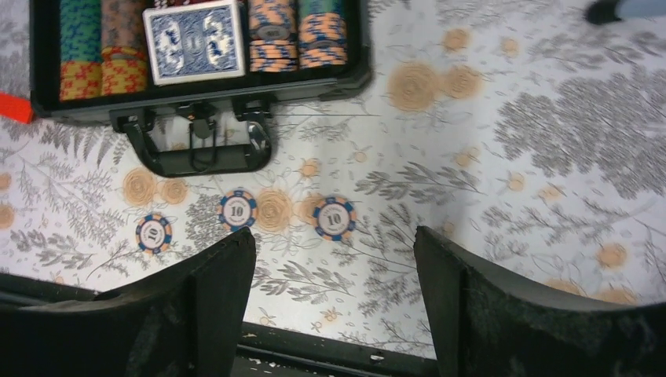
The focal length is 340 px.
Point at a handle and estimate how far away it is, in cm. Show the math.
Pixel: (218, 159)
Edge pixels: (189, 104), (195, 175)
Size in pixels = sqrt((195 - 189)^2 + (175 - 104)^2) = 71 px
True size ≈ 6.4 cm
Depth = focal length * true size / size in pixels = 340 * 6.4 / 71 = 30.6 cm
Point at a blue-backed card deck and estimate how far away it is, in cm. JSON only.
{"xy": [192, 31], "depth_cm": 30.4}
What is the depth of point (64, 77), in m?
0.314
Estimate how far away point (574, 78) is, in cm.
27.9
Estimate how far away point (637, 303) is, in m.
0.265
